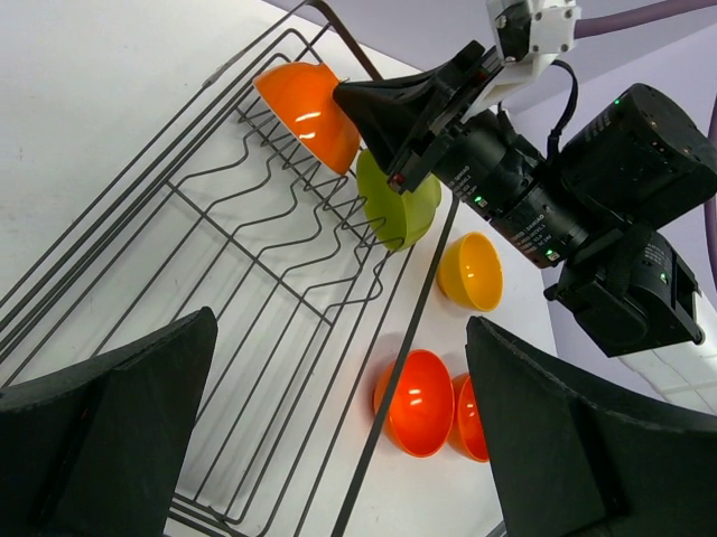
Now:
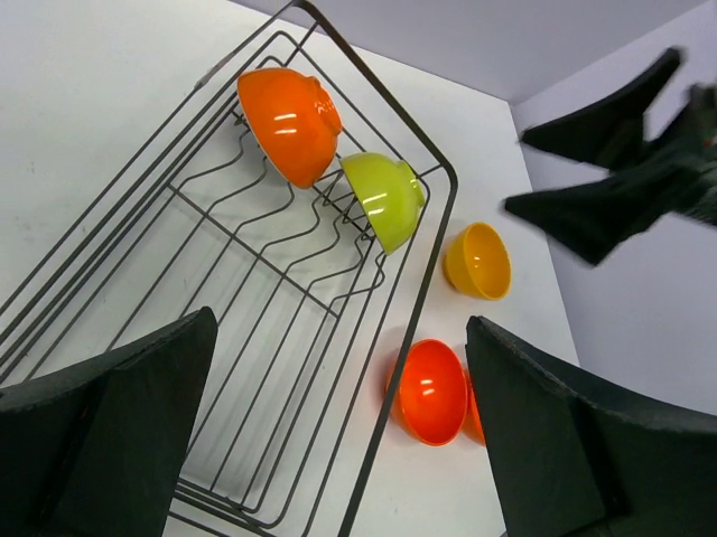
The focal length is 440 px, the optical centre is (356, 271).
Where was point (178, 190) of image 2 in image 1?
[177, 188]
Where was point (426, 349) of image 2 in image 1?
[416, 359]
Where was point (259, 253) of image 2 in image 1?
[256, 256]
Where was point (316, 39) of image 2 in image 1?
[327, 39]
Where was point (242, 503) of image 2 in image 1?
[226, 514]
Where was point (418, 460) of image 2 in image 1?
[402, 470]
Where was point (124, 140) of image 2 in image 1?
[124, 133]
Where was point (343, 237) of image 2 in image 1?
[343, 245]
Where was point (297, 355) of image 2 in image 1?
[289, 361]
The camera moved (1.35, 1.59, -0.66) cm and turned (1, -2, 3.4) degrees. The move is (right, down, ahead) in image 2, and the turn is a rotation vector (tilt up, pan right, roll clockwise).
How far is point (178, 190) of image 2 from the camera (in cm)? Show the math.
In image 1: (177, 188)
Lens distortion: small
With the camera's turn undone = (177, 188) rotated by (-1, 2, -3.4) degrees = (191, 207)
Disparity in y = 207 - 190 = 17 px
Pixels from centre = 207 - 271 = -64 px
Depth = (focal length × move down - pixels from centre × move ahead) / disparity = (440 × 1.59 - (-64) × (-0.66)) / 17 = (699.6 - 42.24) / 17 = 657.36 / 17 = 38.7 cm
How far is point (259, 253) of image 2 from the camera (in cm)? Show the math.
In image 1: (256, 256)
Lens distortion: small
With the camera's turn undone = (256, 256) rotated by (-1, 2, -3.4) degrees = (272, 269)
Disparity in y = 269 - 253 = 16 px
Pixels from centre = 269 - 271 = -2 px
Depth = (focal length × move down - pixels from centre × move ahead) / disparity = (440 × 1.59 - (-2) × (-0.66)) / 16 = (699.6 - 1.32) / 16 = 698.28 / 16 = 43.6 cm
